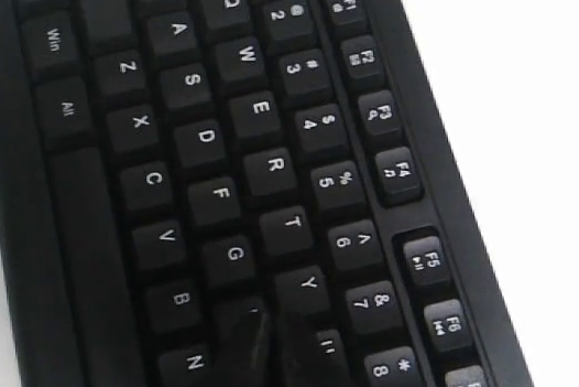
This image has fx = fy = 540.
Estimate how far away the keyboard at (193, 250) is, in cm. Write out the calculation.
Physical size ≈ 14.6 cm
Opposite edges: (2, 250), (484, 250)
Size in the image = 484 - 2 = 482 px
Depth = focal length * physical size / size in the image = 540 * 14.6 / 482 = 16.4 cm
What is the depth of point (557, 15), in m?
0.201
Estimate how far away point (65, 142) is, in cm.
17.0
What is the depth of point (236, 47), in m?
0.173
